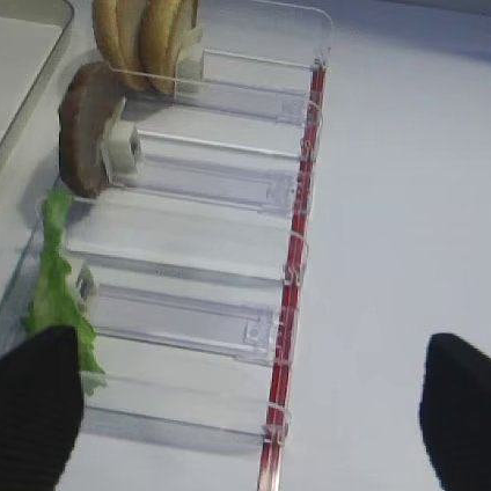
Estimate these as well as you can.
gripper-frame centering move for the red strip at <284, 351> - right by 0.017 m; down by 0.132 m
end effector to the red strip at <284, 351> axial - 0.209 m
